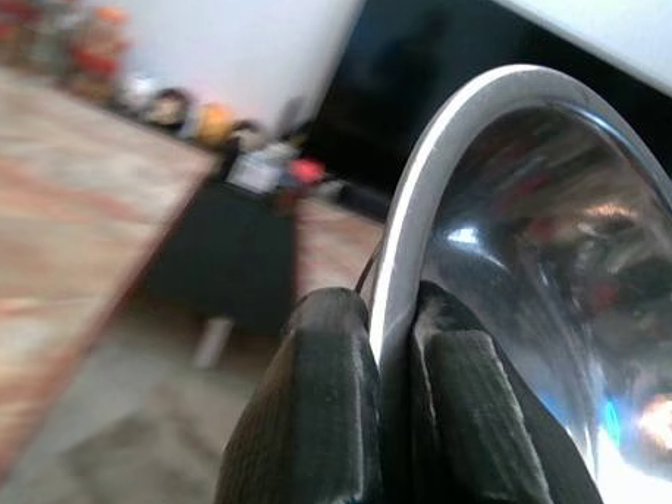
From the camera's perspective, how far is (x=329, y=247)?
75.8 centimetres

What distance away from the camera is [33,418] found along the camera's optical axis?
290 mm

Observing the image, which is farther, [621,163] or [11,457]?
[11,457]

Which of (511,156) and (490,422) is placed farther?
(511,156)

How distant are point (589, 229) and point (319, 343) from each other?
14.4 centimetres

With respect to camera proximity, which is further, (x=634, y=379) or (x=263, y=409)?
(x=634, y=379)

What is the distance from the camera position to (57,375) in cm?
32.6

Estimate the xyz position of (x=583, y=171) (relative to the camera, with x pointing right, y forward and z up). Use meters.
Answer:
(0.071, 0.172, 0.023)

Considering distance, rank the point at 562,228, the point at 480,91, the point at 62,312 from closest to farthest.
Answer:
the point at 480,91, the point at 562,228, the point at 62,312

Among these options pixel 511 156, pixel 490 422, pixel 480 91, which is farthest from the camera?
pixel 511 156

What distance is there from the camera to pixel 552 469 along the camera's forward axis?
60mm

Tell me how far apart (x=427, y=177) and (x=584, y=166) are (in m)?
0.093

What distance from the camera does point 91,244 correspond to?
0.484m

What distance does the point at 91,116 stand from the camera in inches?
33.86

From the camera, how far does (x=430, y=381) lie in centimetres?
7.1

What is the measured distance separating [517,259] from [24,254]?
1.218ft

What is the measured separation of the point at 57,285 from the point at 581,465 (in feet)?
1.337

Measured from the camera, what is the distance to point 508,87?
0.421 feet

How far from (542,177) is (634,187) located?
0.036 meters

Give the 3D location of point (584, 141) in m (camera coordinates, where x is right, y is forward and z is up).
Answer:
(0.068, 0.163, 0.030)

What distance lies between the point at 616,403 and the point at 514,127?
0.111 meters

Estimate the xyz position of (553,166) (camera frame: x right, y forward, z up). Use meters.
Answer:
(0.061, 0.166, 0.024)

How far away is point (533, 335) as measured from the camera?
0.184m
